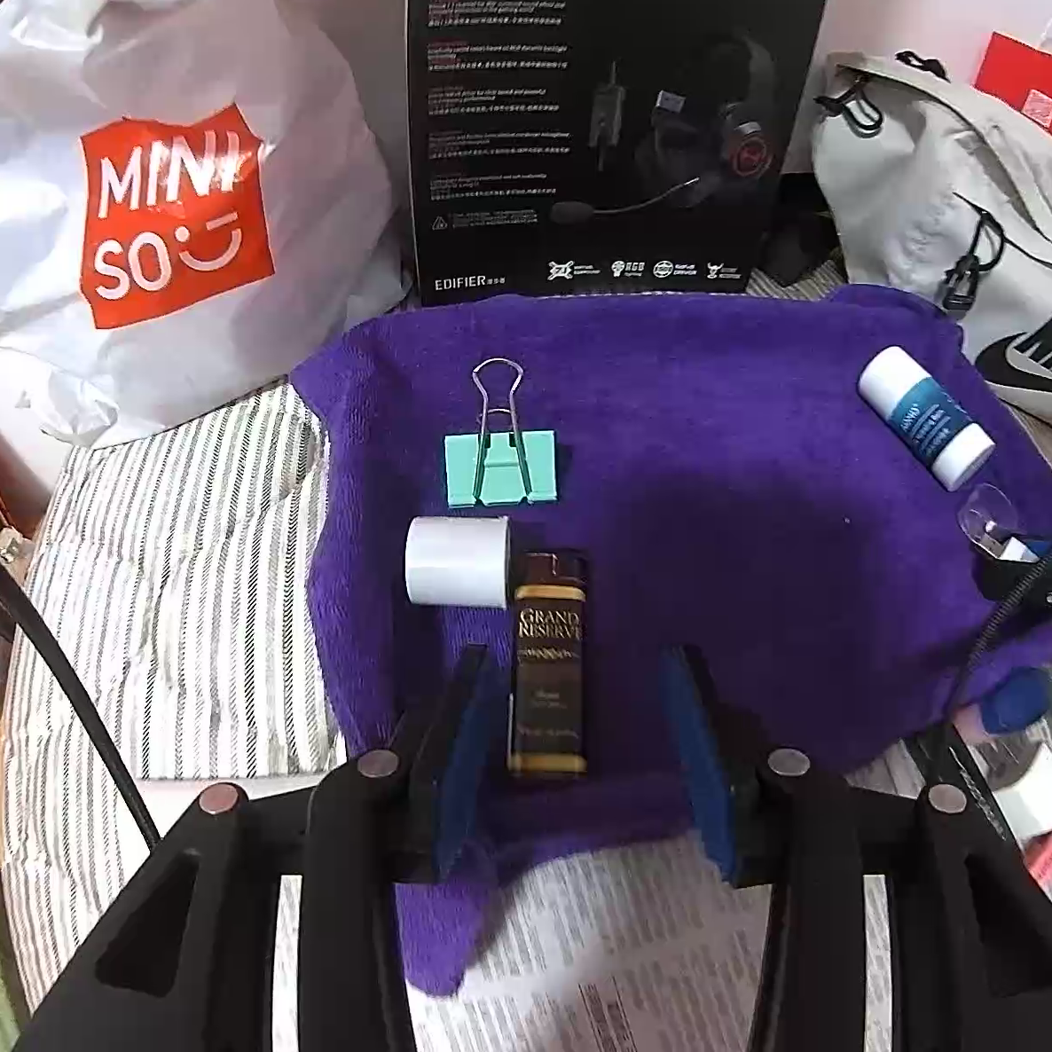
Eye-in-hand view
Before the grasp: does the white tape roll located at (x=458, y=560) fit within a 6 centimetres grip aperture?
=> Yes.
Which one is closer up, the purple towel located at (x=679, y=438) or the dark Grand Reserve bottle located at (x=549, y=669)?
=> The dark Grand Reserve bottle.
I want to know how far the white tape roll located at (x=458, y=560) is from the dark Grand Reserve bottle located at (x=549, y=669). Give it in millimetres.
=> 43 millimetres.
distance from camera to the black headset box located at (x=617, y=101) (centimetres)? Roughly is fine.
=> 21 centimetres.
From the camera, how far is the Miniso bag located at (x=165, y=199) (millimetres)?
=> 123 millimetres.
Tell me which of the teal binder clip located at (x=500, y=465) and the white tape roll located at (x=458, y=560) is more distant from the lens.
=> The teal binder clip.
